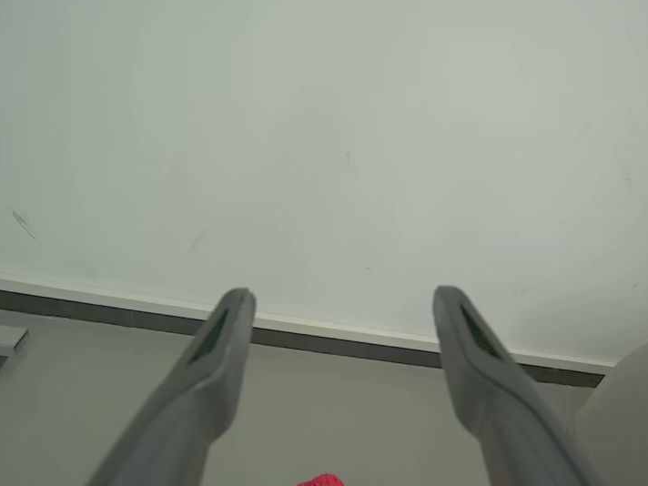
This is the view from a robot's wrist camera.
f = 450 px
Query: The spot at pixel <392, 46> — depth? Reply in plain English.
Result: Looks like 58.3 centimeters.
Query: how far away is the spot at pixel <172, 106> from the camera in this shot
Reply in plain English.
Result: It's 61.6 centimeters away.
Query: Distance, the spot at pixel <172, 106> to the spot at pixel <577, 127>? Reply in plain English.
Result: Looks like 57.3 centimeters.
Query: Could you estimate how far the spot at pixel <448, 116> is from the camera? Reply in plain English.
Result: About 62.7 centimeters from the camera.
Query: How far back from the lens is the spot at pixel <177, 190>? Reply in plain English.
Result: I'd say 67.6 centimeters.
